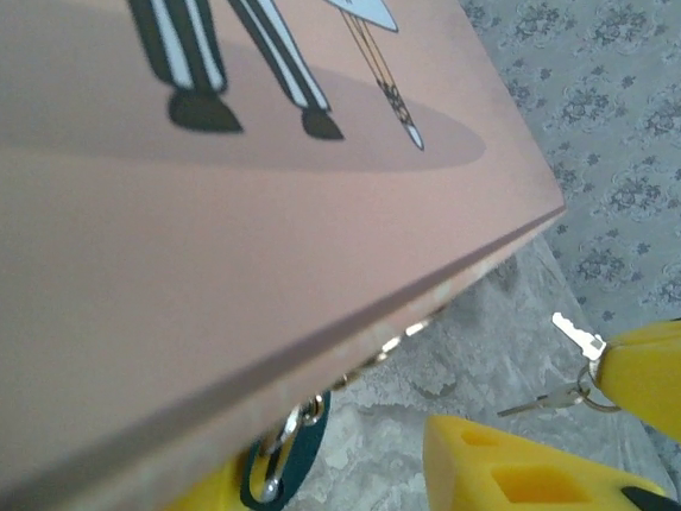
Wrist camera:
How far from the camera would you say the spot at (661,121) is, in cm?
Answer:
50.8 centimetres
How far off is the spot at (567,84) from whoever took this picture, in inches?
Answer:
21.6 inches
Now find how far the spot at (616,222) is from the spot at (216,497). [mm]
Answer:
587 millimetres
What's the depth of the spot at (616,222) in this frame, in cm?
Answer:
54.2 centimetres
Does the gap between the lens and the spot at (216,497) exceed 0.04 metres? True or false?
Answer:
true
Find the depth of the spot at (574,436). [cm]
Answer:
32.5 centimetres
